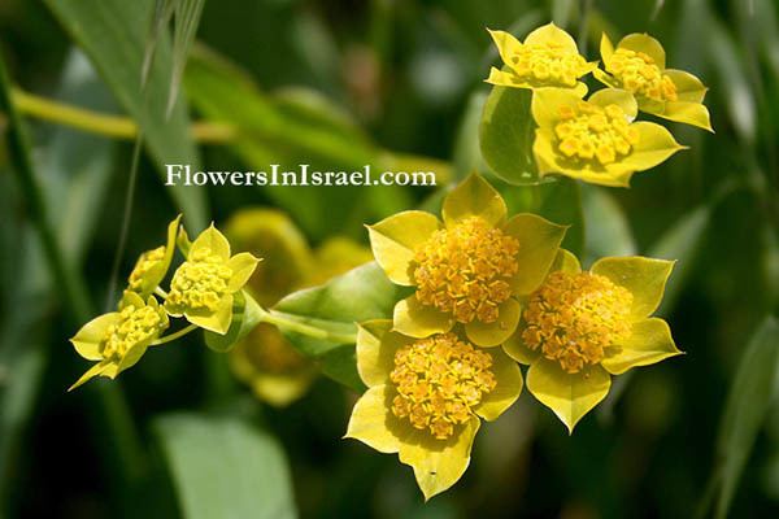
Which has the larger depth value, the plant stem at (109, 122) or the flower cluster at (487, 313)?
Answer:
Given the plant stem at (109, 122) and the flower cluster at (487, 313), the farther one from the lens is the plant stem.
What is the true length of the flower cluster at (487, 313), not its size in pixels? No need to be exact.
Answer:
From one end to the other, the flower cluster at (487, 313) is roughly 2 centimeters.
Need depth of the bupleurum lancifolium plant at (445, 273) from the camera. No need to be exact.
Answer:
The camera sees the bupleurum lancifolium plant at (445, 273) at a depth of 8 centimeters.
